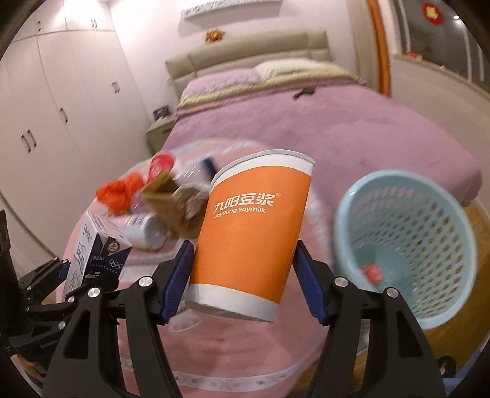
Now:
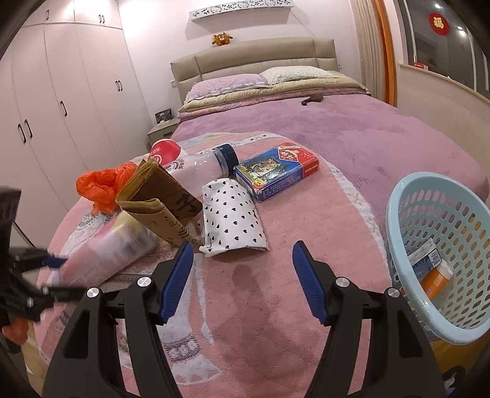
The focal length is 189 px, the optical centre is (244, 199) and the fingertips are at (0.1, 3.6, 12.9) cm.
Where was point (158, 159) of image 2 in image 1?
[157, 171]
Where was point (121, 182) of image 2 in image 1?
[129, 191]
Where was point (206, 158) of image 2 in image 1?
[194, 170]
